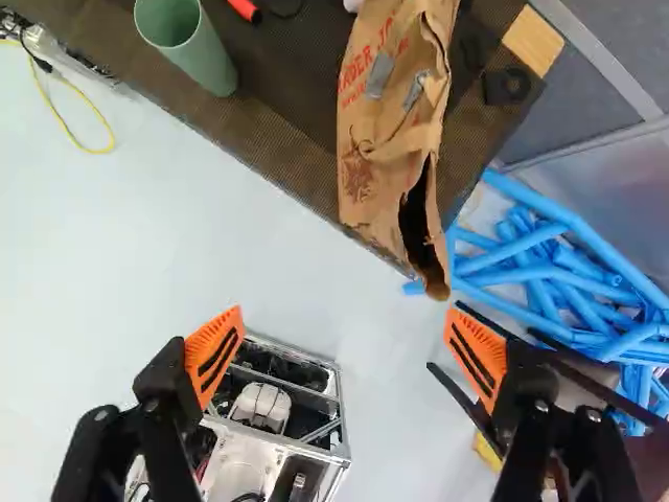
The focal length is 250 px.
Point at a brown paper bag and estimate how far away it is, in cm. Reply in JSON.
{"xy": [395, 72], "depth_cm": 28.7}
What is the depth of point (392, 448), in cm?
134.0
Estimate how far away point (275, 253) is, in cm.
115.5
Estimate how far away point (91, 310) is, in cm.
112.2
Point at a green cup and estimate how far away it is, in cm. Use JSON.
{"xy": [178, 26], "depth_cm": 36.7}
